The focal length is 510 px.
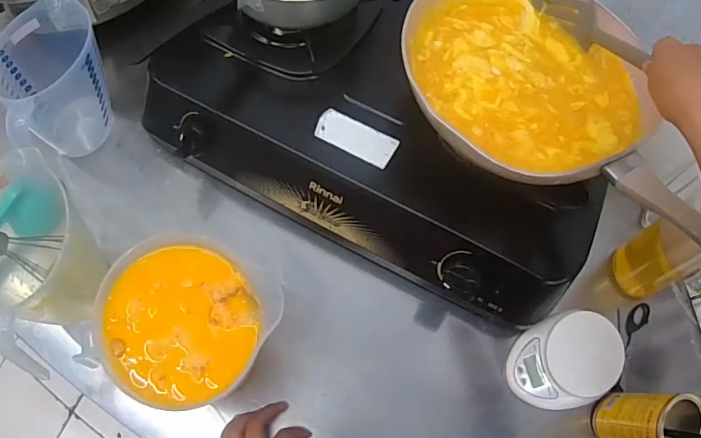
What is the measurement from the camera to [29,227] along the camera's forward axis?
55.9 cm

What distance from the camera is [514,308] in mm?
546

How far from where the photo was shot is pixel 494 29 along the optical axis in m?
0.55

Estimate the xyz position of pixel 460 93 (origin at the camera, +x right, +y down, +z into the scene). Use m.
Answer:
(0.112, -0.128, 0.496)

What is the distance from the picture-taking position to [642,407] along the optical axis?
1.494 feet

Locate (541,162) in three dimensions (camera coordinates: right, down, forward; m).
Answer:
(0.185, -0.055, 0.466)

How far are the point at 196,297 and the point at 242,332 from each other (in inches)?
1.97

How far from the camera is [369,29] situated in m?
0.63

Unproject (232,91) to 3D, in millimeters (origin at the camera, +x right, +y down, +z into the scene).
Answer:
(-158, -167, 641)

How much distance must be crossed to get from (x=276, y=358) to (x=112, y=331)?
0.703ft

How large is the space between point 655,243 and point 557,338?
191 mm

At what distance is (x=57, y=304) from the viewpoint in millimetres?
496

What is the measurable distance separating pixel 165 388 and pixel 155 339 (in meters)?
0.04

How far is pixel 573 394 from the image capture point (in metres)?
0.53

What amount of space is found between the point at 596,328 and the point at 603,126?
242mm

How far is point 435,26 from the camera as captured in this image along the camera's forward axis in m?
0.53

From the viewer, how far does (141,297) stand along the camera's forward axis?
408 millimetres
